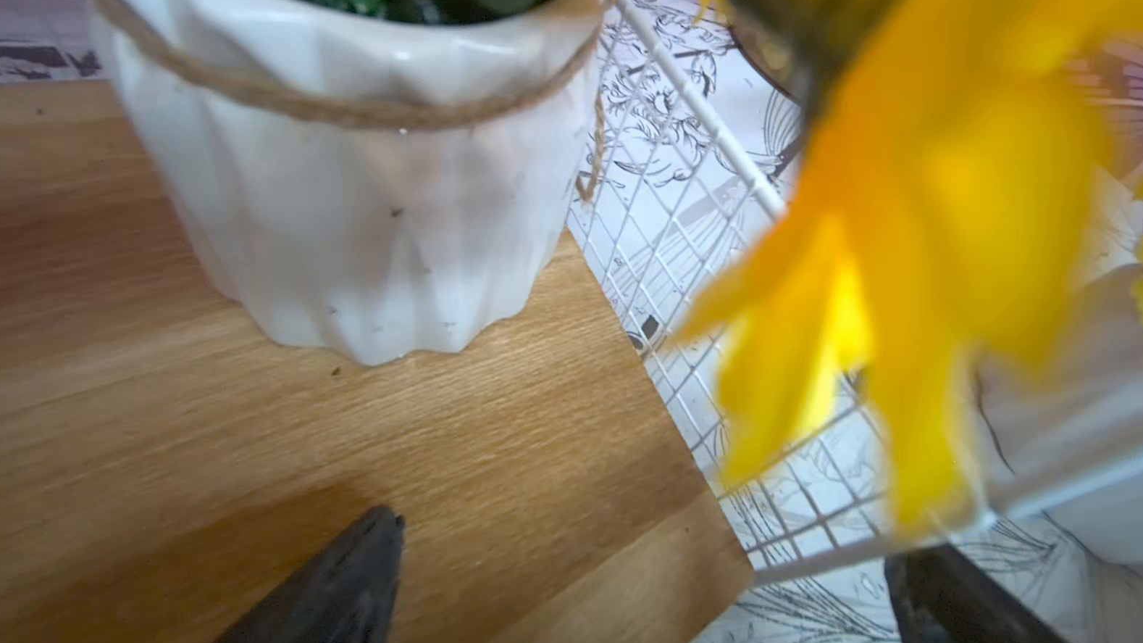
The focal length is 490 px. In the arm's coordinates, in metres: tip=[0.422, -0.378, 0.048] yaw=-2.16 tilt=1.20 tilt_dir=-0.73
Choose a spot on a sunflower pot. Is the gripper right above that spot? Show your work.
Sunflower pot: pixel (379, 238)
Where the gripper would land: (609, 560)
Offset right in the picture: about -0.059 m
Offset up in the picture: about 0.036 m
Picture right, in the arm's axes = (cos(yaw), sin(yaw)) = (cos(-2.16), sin(-2.16)) = (-0.556, -0.831)
Picture up, in the arm's axes = (-sin(yaw), cos(yaw)) = (0.831, -0.556)
Move = offset right * picture right + offset up * picture up = -0.059 * (-0.556, -0.831) + 0.036 * (0.831, -0.556) = (0.063, 0.029) m
New position = tip + move = (0.422, -0.378) + (0.063, 0.029) = (0.485, -0.349) m
Length of the move = sqrt(0.063^2 + 0.029^2) = 0.069 m
Lined up (within 0.02 m)? 0.069 >= 0.02, so no
